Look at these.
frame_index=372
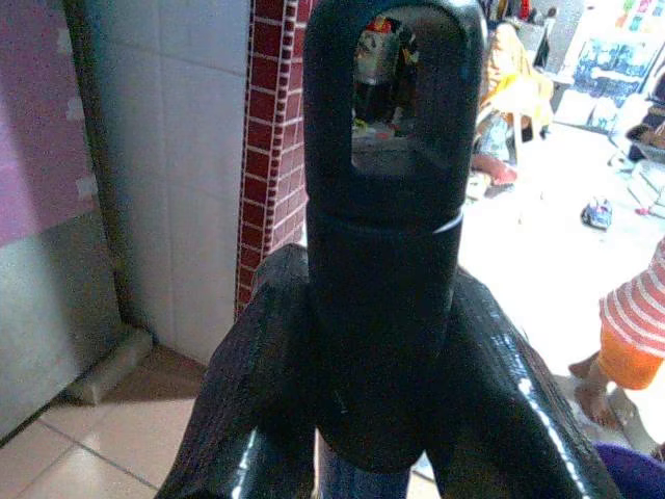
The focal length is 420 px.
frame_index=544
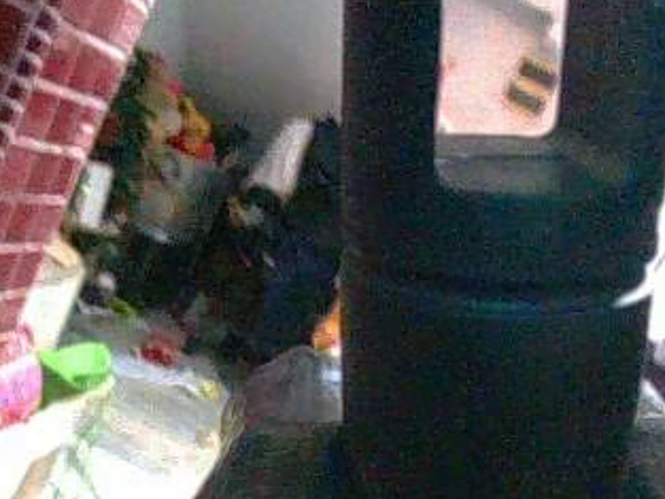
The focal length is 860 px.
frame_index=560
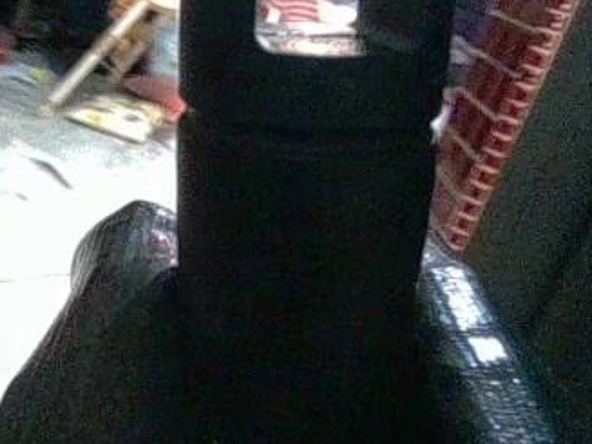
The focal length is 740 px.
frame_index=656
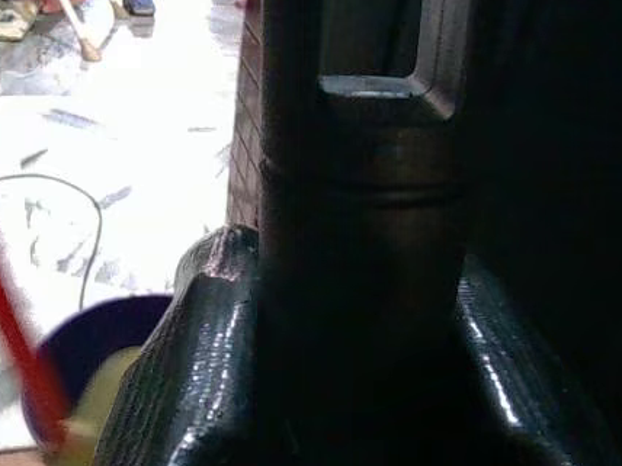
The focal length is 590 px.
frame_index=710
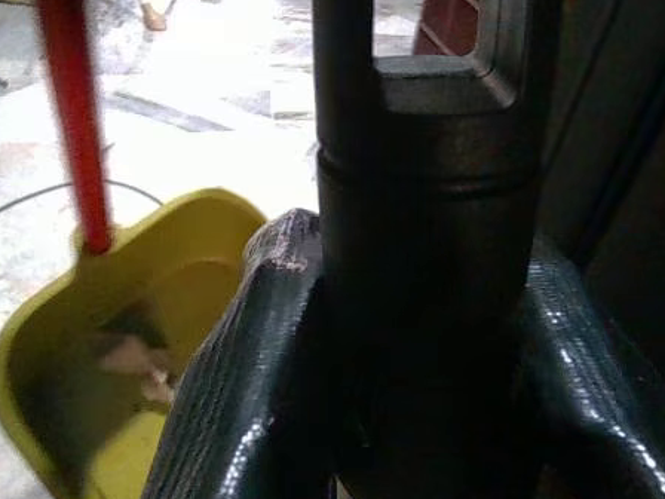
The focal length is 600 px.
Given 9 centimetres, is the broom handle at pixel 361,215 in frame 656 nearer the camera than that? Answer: Yep.
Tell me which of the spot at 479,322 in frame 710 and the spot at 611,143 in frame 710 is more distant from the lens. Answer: The spot at 611,143 in frame 710.
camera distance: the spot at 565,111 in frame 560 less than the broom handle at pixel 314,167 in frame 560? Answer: Nope.
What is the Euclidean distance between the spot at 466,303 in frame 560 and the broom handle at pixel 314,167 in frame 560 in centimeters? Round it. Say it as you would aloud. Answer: Two centimetres.
